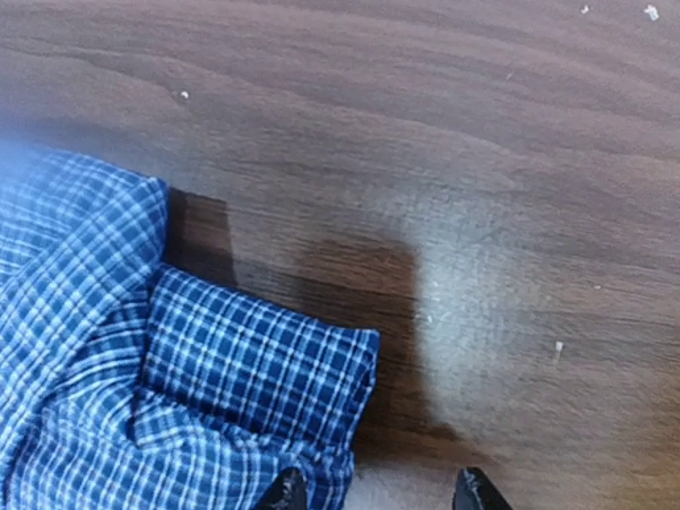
1. Would you say the spot at (335, 174) lies more than 30 centimeters from where the camera is? (yes/no)
No
2. How far into the scene is the spot at (456, 85), counting from the camera? Answer in a sentence.
That's 13.4 centimeters.
3. Next, the distance between the spot at (77, 86) and the spot at (618, 42). Tell me briefly.
21.1 centimeters
4. Which is nearer to us in this shot, the spot at (77, 86) or the spot at (618, 42)? Answer in a sentence.
That would be the spot at (618, 42).
5. How much distance separates the camera from the spot at (154, 222)? Tell me briefly.
12.3 centimeters or so.
